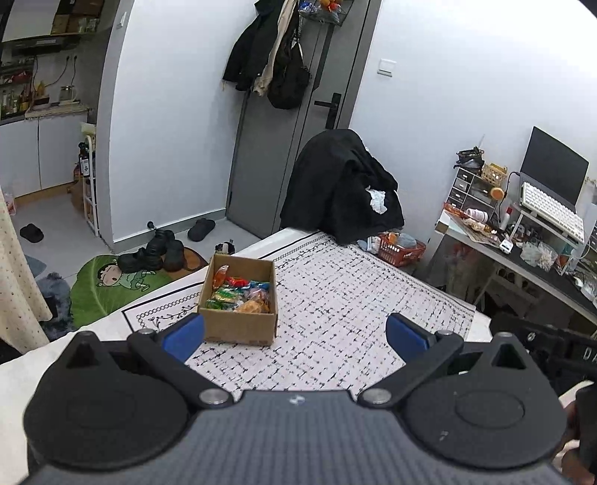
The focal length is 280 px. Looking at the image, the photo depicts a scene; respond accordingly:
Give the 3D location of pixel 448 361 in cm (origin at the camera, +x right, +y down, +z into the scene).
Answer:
(4.9, 3.6, 7.3)

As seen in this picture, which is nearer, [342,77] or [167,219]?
[342,77]

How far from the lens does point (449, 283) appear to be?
3.658 ft

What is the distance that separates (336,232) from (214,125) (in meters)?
1.130

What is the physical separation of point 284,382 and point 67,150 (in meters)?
2.493

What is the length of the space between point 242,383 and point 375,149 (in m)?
1.228

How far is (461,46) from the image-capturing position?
0.857 meters

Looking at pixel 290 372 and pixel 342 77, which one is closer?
pixel 290 372

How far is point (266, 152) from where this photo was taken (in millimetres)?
1686

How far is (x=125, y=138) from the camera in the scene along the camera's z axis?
1.130 m

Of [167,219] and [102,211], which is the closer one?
[102,211]

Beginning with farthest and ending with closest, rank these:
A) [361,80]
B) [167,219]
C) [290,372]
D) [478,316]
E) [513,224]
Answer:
[167,219]
[361,80]
[513,224]
[478,316]
[290,372]

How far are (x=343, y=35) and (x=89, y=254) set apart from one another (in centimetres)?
186.8

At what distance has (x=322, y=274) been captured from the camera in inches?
32.63

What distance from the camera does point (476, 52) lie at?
2.708 feet

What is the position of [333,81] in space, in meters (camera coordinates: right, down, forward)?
(0.204, -0.905, 1.300)

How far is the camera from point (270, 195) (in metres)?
1.759

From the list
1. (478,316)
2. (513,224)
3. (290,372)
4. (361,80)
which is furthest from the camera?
(361,80)

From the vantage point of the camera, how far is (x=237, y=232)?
1906 millimetres

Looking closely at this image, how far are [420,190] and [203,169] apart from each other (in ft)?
4.254

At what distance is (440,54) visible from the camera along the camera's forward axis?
0.936 m

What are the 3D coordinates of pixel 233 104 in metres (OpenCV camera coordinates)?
(-0.400, -0.931, 1.594)

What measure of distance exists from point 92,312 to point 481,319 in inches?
60.11
